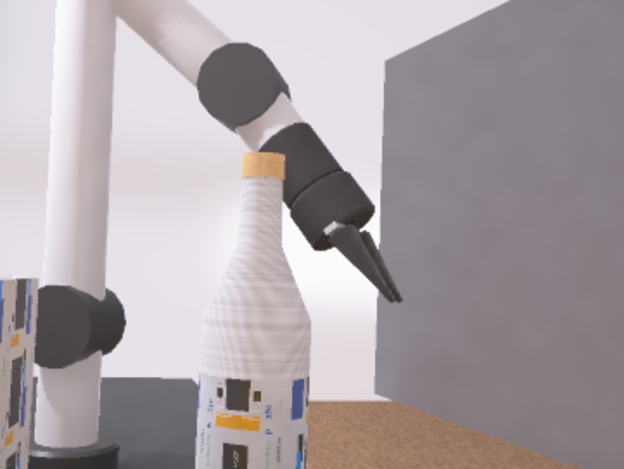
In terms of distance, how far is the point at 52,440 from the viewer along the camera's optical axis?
0.723 m

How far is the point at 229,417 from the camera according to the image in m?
0.480

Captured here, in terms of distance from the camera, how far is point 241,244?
0.510m

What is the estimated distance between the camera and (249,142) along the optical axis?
0.754 metres

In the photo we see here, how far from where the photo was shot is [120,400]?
1.167m

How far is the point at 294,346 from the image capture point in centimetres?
49.1

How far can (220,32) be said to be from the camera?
30.17 inches

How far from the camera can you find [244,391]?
0.478 m

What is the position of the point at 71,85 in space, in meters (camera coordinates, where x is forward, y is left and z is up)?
(0.738, 0.245, 0.152)
